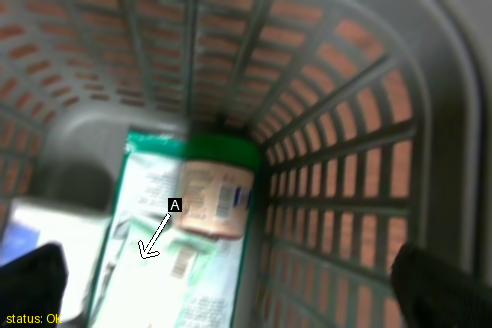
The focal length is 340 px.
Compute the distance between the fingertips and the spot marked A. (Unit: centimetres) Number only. 23.2
